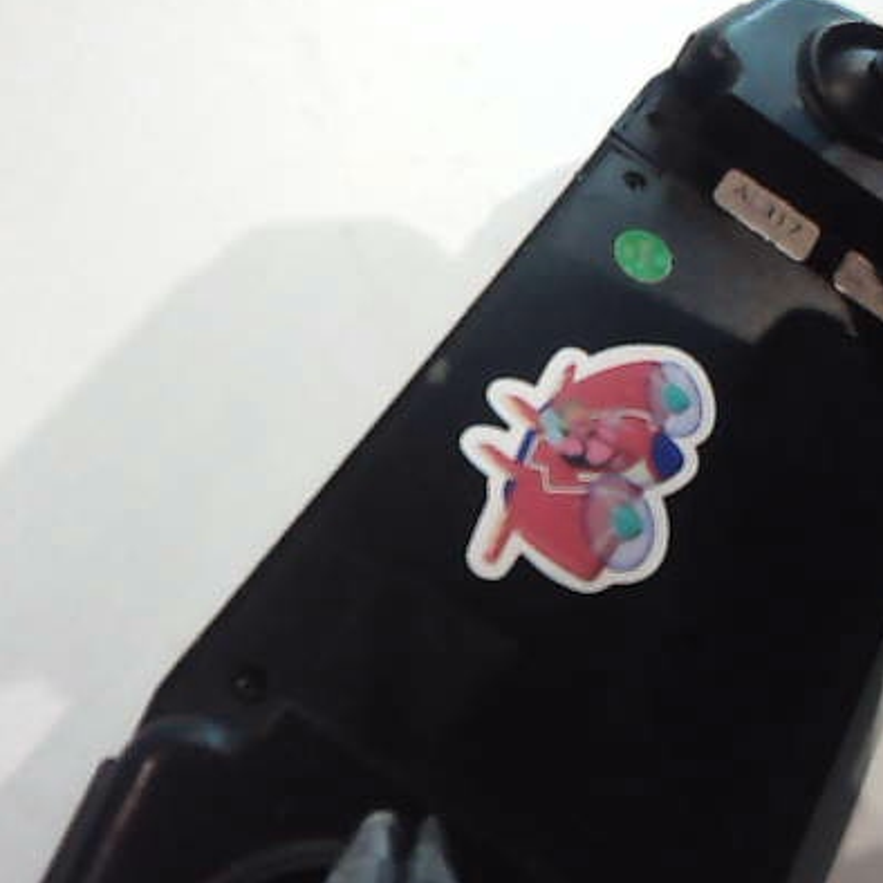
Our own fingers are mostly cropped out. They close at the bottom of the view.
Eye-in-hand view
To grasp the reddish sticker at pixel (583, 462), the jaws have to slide right.
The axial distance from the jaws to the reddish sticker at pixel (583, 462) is 2.8in.
